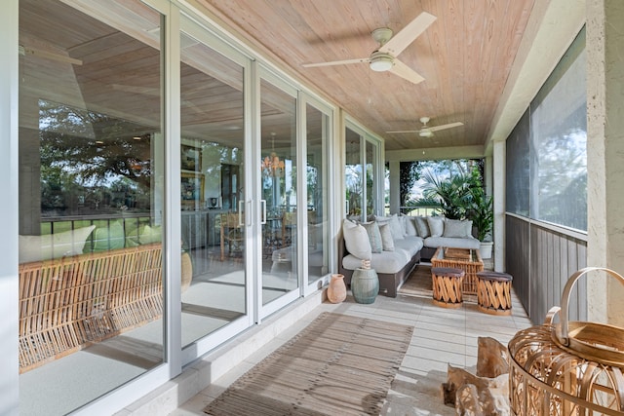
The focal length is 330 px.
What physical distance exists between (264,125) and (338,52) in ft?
3.10

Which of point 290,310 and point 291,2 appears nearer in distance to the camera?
point 291,2

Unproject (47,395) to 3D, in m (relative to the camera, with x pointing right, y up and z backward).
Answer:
(-1.35, -0.95, -1.67)

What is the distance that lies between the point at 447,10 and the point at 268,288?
2.70 metres

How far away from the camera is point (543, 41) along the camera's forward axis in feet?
7.52

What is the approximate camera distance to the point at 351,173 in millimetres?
5438

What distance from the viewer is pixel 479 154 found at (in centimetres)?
794

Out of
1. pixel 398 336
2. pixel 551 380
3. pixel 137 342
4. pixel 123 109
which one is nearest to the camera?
pixel 551 380

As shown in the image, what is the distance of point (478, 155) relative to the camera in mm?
7953

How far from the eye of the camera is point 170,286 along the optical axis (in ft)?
6.70

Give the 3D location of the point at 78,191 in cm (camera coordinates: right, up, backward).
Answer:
(-159, 11, -223)

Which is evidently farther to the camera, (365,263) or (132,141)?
(365,263)

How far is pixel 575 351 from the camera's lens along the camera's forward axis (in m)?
0.83

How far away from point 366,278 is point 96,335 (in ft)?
9.02

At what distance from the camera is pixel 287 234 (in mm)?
3533

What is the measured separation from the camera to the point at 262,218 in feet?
9.90

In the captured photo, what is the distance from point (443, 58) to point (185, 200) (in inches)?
105

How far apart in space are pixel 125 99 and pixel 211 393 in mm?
2203

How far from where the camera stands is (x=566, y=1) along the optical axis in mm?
1812

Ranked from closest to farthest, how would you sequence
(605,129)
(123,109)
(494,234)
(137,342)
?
(605,129) < (137,342) < (123,109) < (494,234)

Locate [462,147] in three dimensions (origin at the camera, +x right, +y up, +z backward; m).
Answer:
(3.68, 1.48, -8.05)

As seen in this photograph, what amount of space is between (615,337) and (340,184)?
397 centimetres
